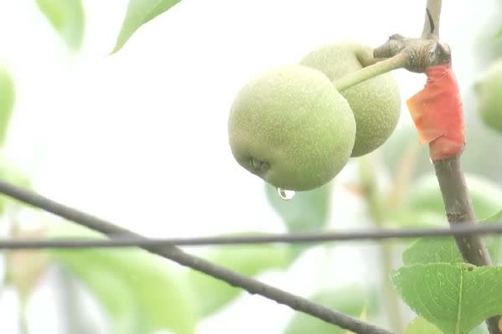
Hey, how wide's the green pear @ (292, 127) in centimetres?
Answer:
Approximately 3.9 cm
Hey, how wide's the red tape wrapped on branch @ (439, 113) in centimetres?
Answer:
Approximately 1.6 cm
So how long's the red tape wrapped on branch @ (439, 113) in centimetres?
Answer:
Approximately 3.0 cm
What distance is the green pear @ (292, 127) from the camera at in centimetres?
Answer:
Approximately 53.1 cm
